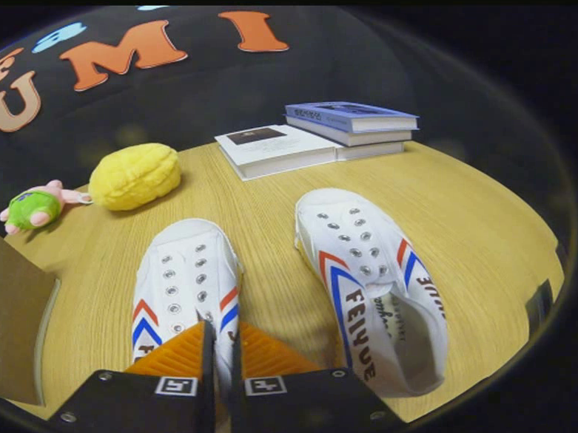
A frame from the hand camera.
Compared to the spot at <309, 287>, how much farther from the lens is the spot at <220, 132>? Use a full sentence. Taking the spot at <309, 287> as the reference, the spot at <220, 132> is farther away by 48.0 centimetres.
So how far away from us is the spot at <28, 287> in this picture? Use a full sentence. The z-distance from the camera to the spot at <28, 287> is 13.6 centimetres.
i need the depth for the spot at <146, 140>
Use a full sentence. The spot at <146, 140> appears at a camera distance of 60.1 centimetres.
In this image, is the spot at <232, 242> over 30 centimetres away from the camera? no
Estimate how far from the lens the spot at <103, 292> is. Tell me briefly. The spot at <103, 292> sits 19.3 centimetres from the camera.
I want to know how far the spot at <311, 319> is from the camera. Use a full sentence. Looking through the camera, the spot at <311, 319> is about 16.7 centimetres away.
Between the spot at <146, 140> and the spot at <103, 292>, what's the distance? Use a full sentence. The Euclidean distance from the spot at <146, 140> to the spot at <103, 292> measures 58.9 centimetres.
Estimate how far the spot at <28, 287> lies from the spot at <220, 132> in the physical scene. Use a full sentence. The vector from the spot at <220, 132> to the spot at <28, 287> has a length of 66.3 centimetres.
